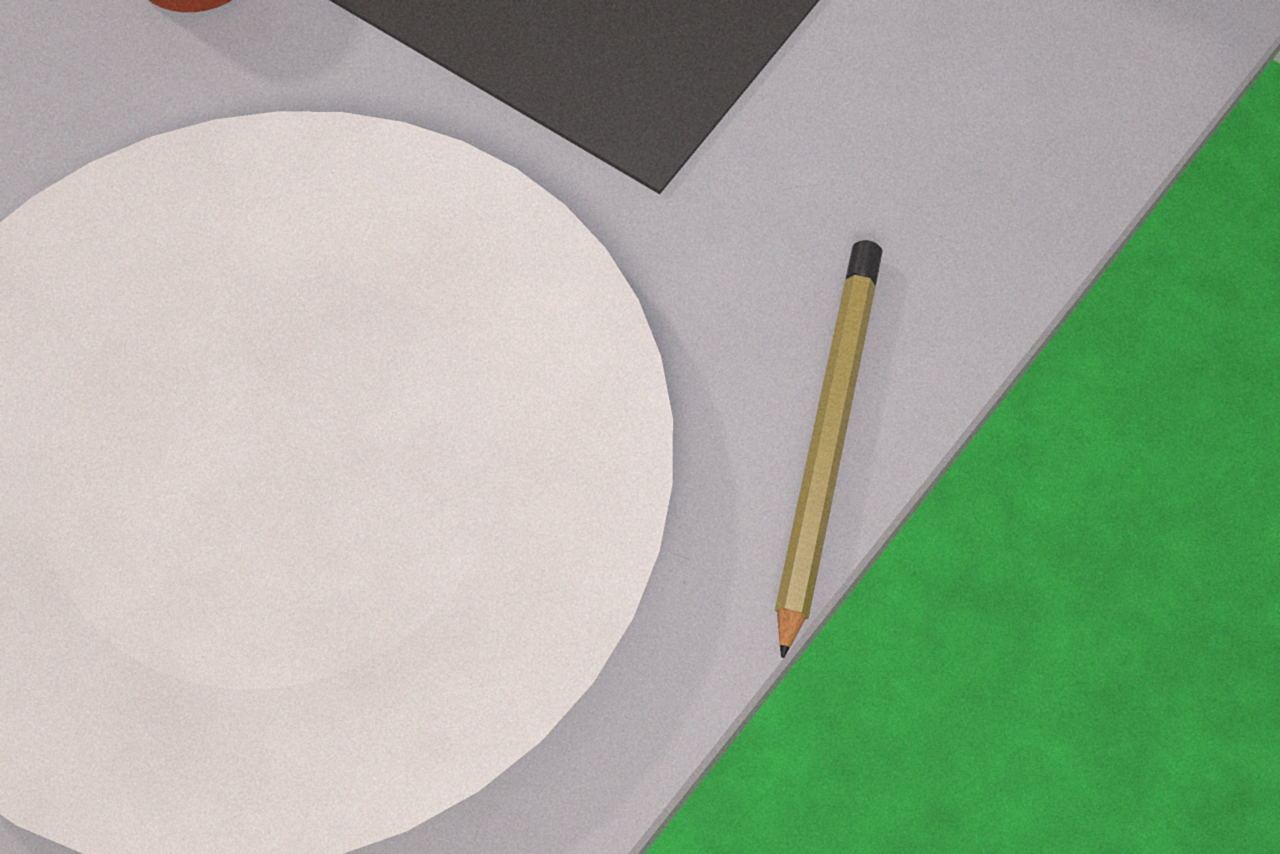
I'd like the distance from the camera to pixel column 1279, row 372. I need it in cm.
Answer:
147.7
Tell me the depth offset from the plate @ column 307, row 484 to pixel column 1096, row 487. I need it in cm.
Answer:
98.6
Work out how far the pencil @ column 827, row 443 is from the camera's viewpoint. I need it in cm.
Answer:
43.4
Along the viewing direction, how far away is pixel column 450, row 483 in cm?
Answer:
43.5
